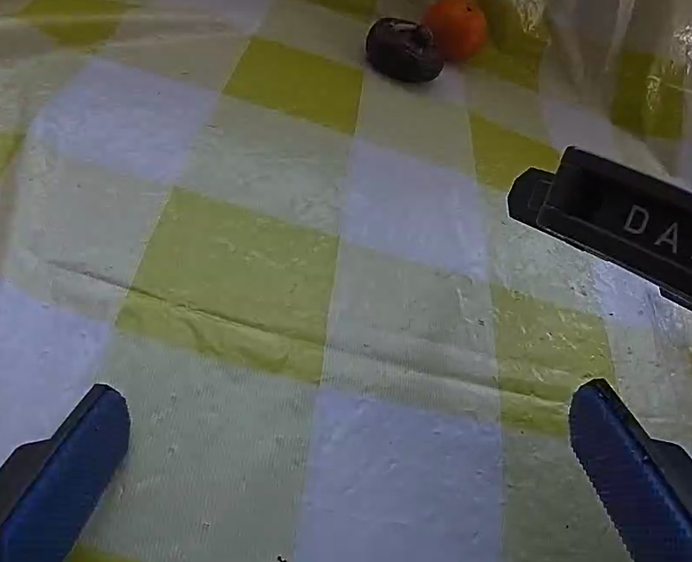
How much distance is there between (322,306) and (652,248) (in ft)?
0.311

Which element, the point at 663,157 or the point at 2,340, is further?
the point at 663,157

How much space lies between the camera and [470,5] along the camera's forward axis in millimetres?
271

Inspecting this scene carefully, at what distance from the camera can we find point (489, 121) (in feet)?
0.860

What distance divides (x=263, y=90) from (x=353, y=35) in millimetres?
86

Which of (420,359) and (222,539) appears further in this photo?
(420,359)

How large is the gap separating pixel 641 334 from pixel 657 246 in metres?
0.125

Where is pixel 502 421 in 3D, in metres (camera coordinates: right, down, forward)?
(0.049, 0.044, 0.157)

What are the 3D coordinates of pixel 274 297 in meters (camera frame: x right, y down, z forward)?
(-0.021, 0.005, 0.155)

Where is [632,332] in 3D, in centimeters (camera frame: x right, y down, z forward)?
(12.3, 2.4, 20.5)

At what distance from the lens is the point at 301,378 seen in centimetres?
14.3

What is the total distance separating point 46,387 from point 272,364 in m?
0.061

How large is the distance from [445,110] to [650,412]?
0.562 feet

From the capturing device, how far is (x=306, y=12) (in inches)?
10.42

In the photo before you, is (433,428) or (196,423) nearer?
(196,423)

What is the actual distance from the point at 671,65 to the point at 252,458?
35.8cm

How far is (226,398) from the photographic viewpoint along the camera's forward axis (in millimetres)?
132

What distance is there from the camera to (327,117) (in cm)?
21.6

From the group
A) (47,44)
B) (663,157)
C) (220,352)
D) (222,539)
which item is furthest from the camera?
(663,157)

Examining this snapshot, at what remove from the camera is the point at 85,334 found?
127 mm

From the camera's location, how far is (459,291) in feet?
0.601

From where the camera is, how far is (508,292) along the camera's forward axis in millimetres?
191

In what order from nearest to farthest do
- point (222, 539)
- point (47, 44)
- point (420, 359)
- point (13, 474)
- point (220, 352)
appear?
point (13, 474)
point (222, 539)
point (220, 352)
point (420, 359)
point (47, 44)
